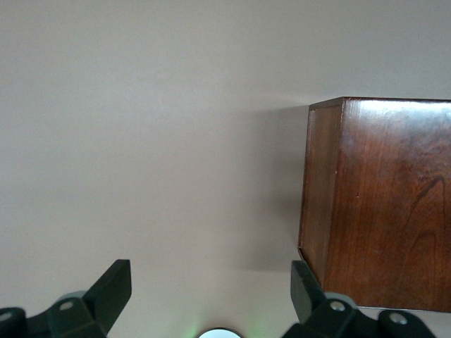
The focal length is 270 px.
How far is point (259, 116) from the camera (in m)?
0.617
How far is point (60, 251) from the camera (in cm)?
70.3
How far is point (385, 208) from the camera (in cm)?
42.3
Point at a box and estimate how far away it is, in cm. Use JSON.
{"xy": [380, 204], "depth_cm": 42.2}
